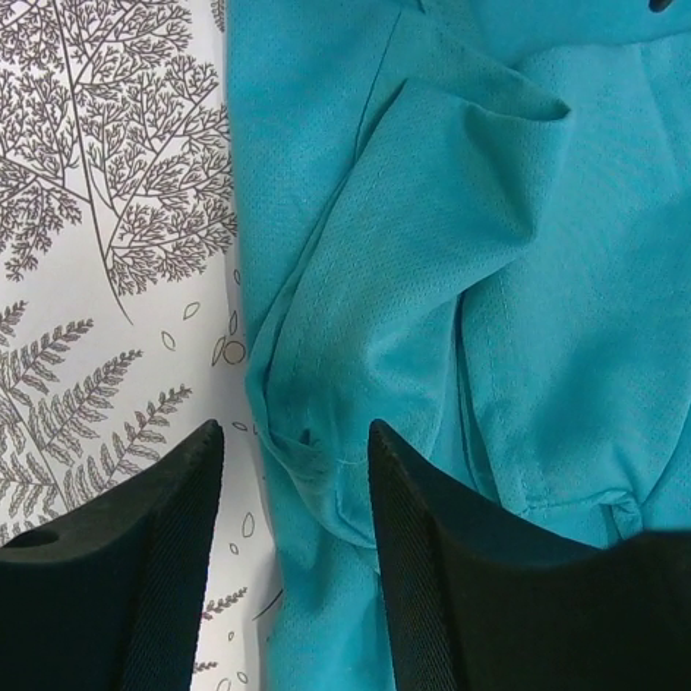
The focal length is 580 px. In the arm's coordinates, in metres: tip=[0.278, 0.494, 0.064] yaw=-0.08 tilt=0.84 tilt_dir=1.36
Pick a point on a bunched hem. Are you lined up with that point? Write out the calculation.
Bunched hem: at (321, 469)
Where the gripper would land if lowered straight down: (285, 421)
Offset right in the image ≈ 0.009 m
Offset up in the image ≈ -0.012 m
Image right, in the arm's axes = (cos(yaw), sin(yaw)) = (cos(-0.08), sin(-0.08)) = (0.997, -0.080)
Image up, in the arm's axes = (-sin(yaw), cos(yaw)) = (0.080, 0.997)
Move = offset right × image right + offset up × image up = 0.009 × (0.997, -0.080) + (-0.012) × (0.080, 0.997) = (0.008, -0.013) m
New position = tip + move = (0.278, 0.494) + (0.008, -0.013) = (0.286, 0.481) m
Distance to move = √(0.008² + (-0.013)²) = 0.015 m
Lined up (within 0.02 m)? 0.015 < 0.02, so yes
